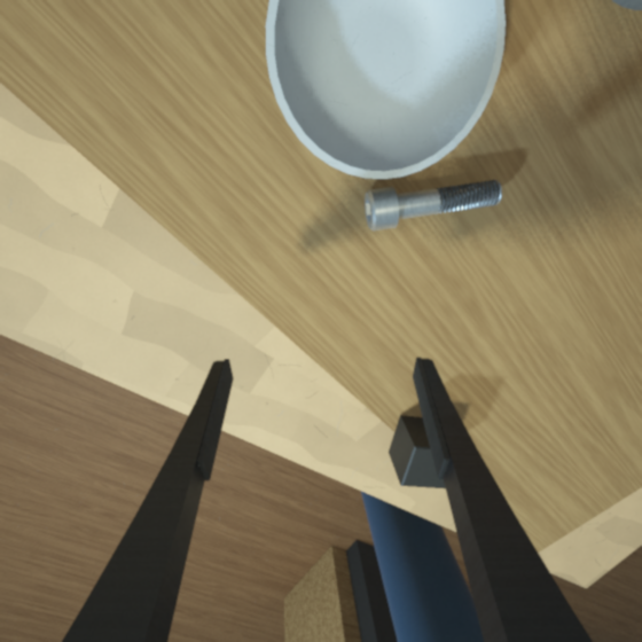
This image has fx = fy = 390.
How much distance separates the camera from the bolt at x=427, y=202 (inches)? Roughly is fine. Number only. 7
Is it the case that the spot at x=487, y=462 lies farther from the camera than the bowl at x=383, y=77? yep
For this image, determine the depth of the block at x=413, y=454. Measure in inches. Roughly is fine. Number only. 9
